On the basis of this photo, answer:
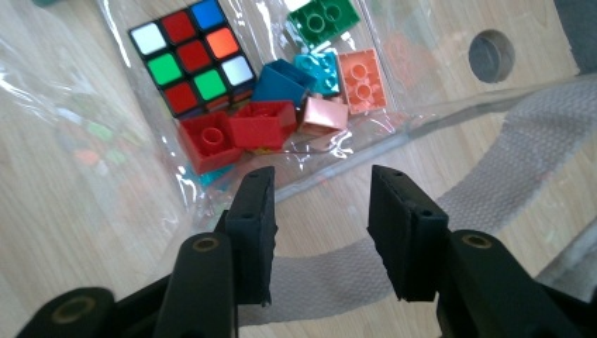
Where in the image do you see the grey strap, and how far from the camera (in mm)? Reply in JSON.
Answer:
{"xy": [493, 183], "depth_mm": 96}

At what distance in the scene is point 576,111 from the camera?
8.2 centimetres

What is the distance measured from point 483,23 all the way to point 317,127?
19.6 cm

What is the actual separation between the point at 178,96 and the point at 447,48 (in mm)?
236

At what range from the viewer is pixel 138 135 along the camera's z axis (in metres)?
0.23

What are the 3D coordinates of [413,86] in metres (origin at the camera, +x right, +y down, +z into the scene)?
(0.102, -0.073, 0.270)

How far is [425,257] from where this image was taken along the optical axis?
0.07 meters

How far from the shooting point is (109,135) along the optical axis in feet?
0.73

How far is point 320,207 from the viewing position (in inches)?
10.17

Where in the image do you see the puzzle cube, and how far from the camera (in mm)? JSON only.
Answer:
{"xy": [193, 57], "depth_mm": 179}

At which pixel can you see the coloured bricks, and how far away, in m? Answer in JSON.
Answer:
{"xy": [331, 75], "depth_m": 0.231}

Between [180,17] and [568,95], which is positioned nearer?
[568,95]

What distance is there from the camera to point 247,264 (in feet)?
0.24

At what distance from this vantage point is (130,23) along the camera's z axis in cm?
22.3

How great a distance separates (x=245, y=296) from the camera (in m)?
0.07

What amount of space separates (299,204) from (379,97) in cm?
10.7

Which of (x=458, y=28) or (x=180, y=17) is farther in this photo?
(x=458, y=28)

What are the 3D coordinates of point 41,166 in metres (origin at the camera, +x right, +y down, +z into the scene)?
(-0.182, -0.002, 0.216)

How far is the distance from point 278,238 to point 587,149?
12.94 inches

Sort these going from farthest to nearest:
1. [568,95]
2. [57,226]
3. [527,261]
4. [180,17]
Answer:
1. [527,261]
2. [57,226]
3. [180,17]
4. [568,95]
